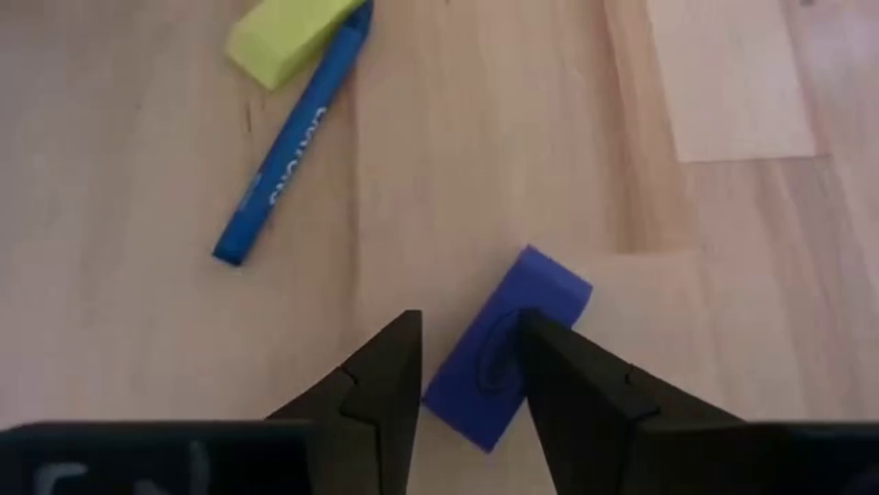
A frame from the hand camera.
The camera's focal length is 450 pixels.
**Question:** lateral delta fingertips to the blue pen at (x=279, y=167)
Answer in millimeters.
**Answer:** It comes to 53 mm to the left.

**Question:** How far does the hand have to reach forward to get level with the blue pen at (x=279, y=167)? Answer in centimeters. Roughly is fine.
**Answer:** 2 cm ahead.

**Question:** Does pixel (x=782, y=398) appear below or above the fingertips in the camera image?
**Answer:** Pixel (x=782, y=398) appears below the fingertips in the camera image.

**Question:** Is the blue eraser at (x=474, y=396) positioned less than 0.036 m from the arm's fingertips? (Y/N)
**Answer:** Y

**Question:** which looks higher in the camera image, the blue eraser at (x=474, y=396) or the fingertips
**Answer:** In the camera image, the fingertips appear higher than the blue eraser at (x=474, y=396).

